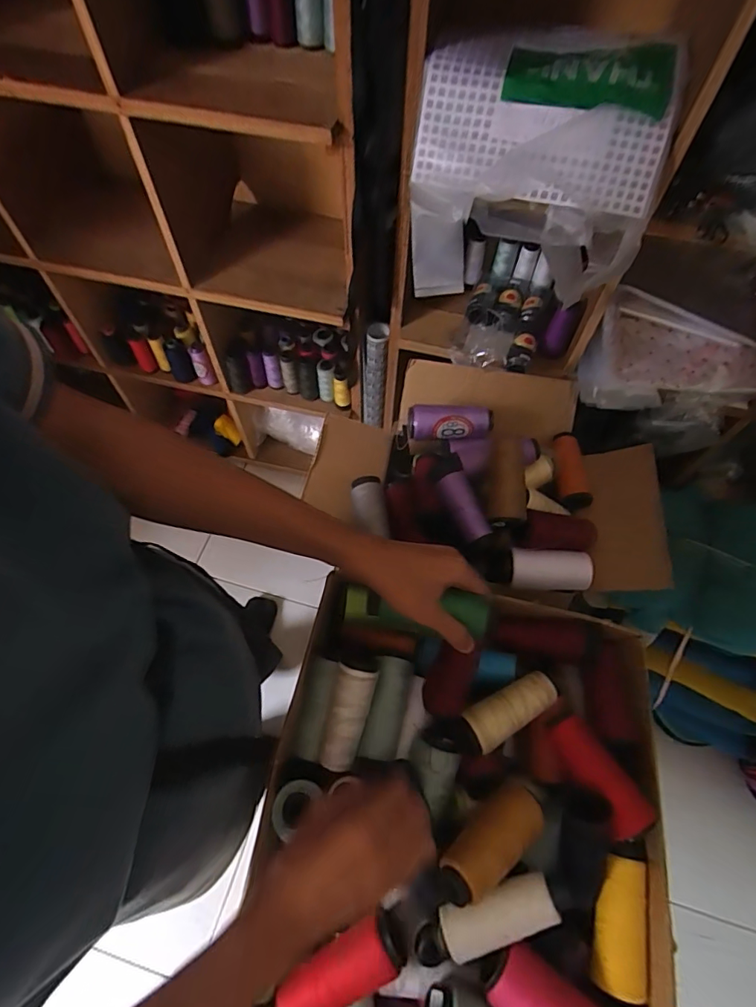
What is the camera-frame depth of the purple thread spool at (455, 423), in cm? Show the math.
Edge pixels: (407, 423), (492, 423)
Real size across the view ≈ 12.2 cm
Size in the image = 492 - 407 = 85 px
Focal length ≈ 490 px
Depth = focal length × real size / size in the image = 490 × 12.2 / 85 = 70.3 cm
